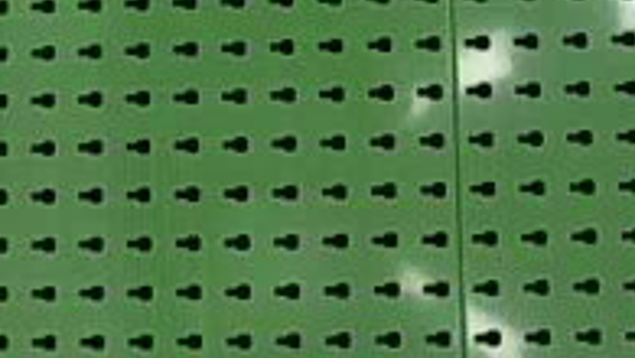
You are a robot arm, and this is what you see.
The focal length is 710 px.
Looking through the camera, the point at (x=122, y=63) is about 73.1 centimeters away.
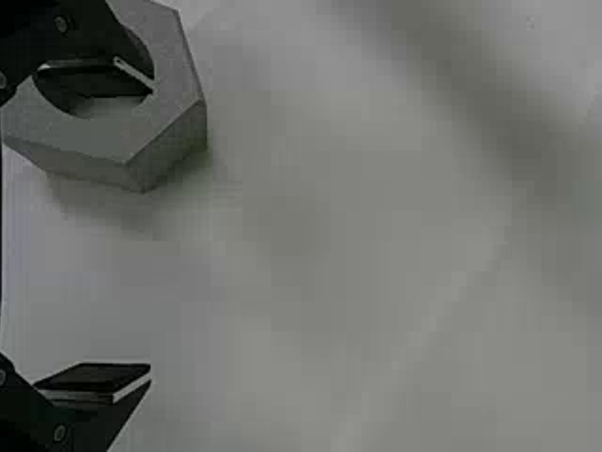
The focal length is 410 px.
Looking through the camera, the point at (x=358, y=170) is about 27.2 centimeters away.
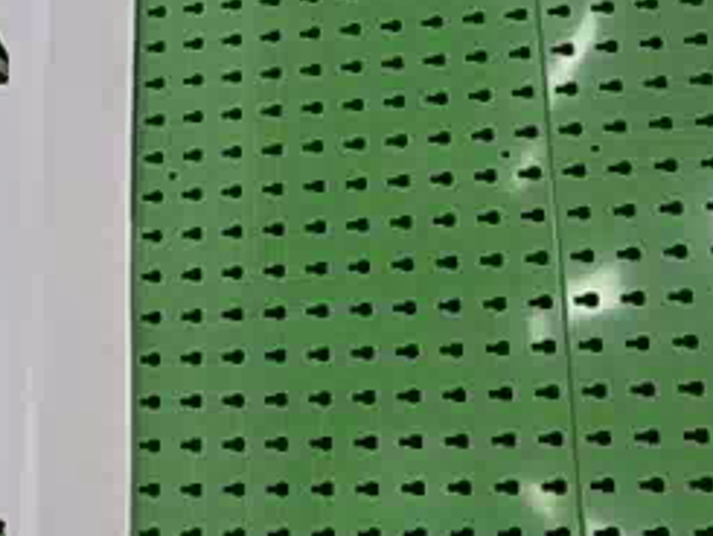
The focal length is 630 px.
Looking through the camera, the point at (x=91, y=316) is about 66.2 centimeters away.
